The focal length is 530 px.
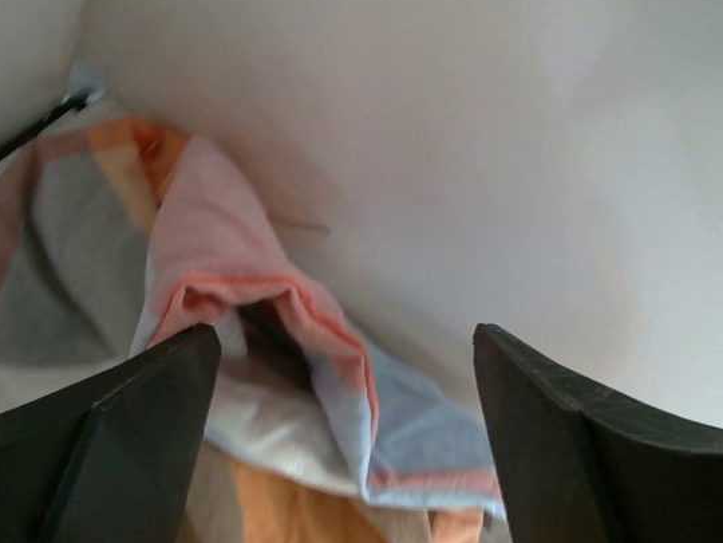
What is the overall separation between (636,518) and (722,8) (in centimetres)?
11.0

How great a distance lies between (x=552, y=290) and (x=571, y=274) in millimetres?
12

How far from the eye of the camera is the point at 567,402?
87 millimetres

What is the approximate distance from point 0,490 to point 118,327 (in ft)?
0.476

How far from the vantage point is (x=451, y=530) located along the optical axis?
0.189 meters

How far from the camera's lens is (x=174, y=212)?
159 millimetres

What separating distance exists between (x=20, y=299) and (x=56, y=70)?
0.333 feet

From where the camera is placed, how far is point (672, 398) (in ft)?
0.696

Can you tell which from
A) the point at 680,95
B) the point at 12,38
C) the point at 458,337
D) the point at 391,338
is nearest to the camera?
the point at 680,95

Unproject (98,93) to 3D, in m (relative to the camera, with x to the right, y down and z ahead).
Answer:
(-0.119, -0.080, 0.236)

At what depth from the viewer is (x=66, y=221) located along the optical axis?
0.649 feet

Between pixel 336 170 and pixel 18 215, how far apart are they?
12.0 cm

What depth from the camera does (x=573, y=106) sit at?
14.4cm

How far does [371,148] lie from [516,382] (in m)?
0.109

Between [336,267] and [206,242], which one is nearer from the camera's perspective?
[206,242]

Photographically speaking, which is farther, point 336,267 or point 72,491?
point 336,267

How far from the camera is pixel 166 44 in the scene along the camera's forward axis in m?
0.197

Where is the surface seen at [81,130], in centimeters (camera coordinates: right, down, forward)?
(-11.5, -5.7, 21.4)

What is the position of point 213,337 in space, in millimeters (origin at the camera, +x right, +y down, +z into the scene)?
(-42, 18, 147)

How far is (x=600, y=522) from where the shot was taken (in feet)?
0.229

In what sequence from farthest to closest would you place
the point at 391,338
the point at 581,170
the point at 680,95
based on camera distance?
the point at 391,338, the point at 581,170, the point at 680,95

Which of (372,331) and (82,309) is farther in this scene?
(372,331)

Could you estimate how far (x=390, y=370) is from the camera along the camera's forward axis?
256mm
